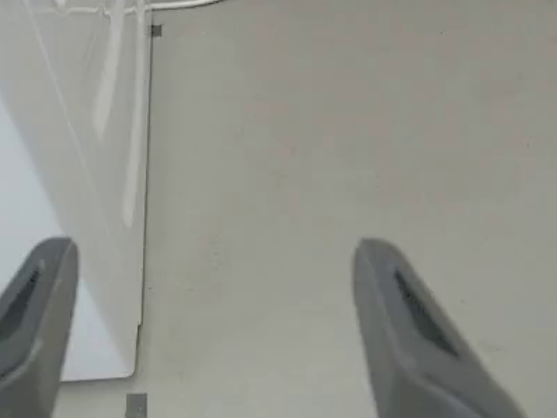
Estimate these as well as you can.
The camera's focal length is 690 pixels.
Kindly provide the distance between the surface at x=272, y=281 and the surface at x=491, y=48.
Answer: 34.5 centimetres
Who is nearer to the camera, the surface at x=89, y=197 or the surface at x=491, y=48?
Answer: the surface at x=89, y=197
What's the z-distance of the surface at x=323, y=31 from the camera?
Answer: 74.7 centimetres
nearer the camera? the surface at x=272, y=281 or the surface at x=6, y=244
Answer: the surface at x=6, y=244
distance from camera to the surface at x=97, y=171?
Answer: 41.2 centimetres
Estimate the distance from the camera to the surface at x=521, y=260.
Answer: 57.3 centimetres
